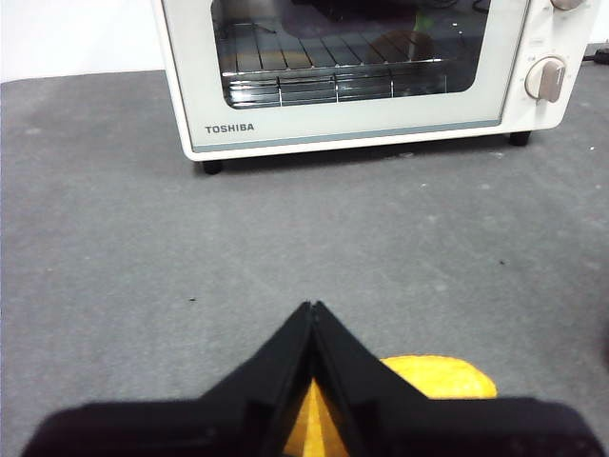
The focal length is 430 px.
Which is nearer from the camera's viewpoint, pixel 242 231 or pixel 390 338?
pixel 390 338

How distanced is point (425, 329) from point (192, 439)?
233 mm

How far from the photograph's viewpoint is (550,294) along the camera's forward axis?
287 mm

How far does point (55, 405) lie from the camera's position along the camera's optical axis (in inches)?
9.08

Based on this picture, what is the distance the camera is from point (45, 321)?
0.910 ft

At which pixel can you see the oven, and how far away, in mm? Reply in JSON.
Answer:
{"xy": [362, 77], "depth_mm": 377}

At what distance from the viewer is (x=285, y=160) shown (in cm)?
44.4

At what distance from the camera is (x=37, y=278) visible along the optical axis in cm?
30.9

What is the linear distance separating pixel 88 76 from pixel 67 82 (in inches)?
1.31

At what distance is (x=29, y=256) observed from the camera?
1.077ft

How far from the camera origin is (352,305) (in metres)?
0.283

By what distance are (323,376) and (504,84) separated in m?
0.379

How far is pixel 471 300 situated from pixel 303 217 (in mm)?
148

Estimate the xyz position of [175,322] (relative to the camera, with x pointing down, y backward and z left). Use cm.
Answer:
(5.9, -27.5, 8.6)

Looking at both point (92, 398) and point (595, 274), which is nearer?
point (92, 398)

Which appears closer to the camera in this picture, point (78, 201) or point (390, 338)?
point (390, 338)

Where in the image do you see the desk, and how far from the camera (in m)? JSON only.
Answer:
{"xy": [115, 248], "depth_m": 0.335}

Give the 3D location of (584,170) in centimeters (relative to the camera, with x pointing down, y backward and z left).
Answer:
(-5.6, -41.4, -26.0)

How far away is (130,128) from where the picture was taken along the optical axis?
1.697ft

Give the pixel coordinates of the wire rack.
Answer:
(333, 80)
